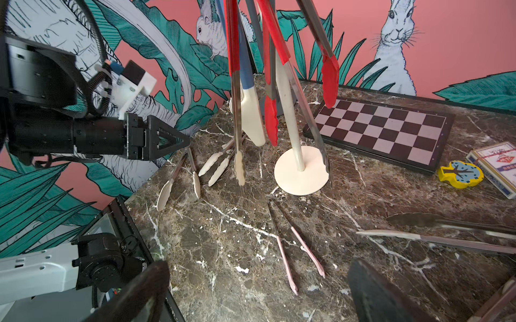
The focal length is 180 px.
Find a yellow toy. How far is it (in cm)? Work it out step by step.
Position in the image: (463, 175)
Edges: (457, 188), (463, 162)
Size in pixels = √((463 - 457)² + (188 - 162)²) = 27 px
Actual size ≈ 5.0 cm
Depth = focal length × actual size / size in pixels = 180 × 5.0 / 27 = 33.3 cm
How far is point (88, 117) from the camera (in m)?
0.26
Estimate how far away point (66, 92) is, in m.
0.22
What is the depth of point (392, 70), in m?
0.50
